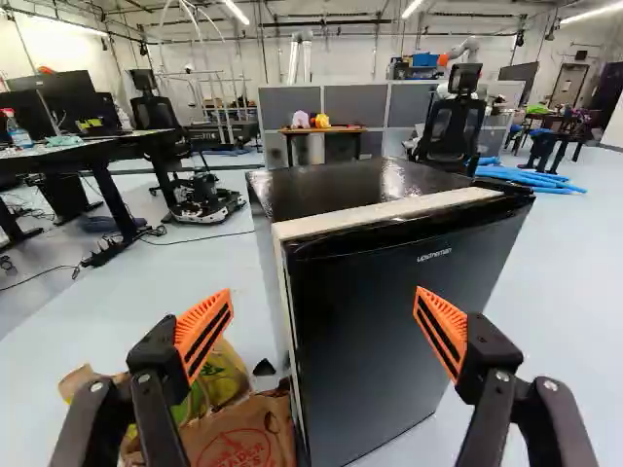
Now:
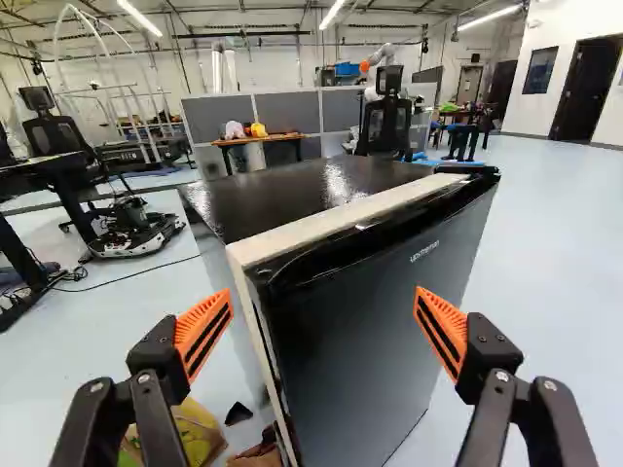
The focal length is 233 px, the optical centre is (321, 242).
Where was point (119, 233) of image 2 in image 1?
[194, 203]
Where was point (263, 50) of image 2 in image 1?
[341, 38]
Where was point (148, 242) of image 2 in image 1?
[215, 214]
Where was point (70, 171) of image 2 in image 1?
[163, 145]
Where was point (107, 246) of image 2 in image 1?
[184, 212]
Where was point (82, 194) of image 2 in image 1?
[170, 165]
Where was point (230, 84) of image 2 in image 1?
[303, 74]
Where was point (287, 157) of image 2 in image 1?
[346, 150]
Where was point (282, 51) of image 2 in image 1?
[360, 40]
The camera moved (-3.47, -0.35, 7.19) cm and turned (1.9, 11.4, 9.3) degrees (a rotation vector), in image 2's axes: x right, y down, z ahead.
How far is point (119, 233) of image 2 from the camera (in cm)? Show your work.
Same point in image 1: (194, 203)
Lens distortion: small
With the camera's turn undone = (194, 203) rotated by (-1.9, -11.4, -9.3) degrees = (121, 234)
Parallax in x = 121 - 119 = 2 px, too small to triangulate
Estimated depth ≈ 181.7 cm
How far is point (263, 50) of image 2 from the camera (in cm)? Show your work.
Same point in image 1: (341, 38)
Lens distortion: small
With the camera's turn undone = (341, 38) rotated by (-1.9, -11.4, -9.3) degrees = (262, 51)
Parallax in x = 262 - 263 = -1 px, too small to triangulate
Estimated depth ≈ 539.1 cm
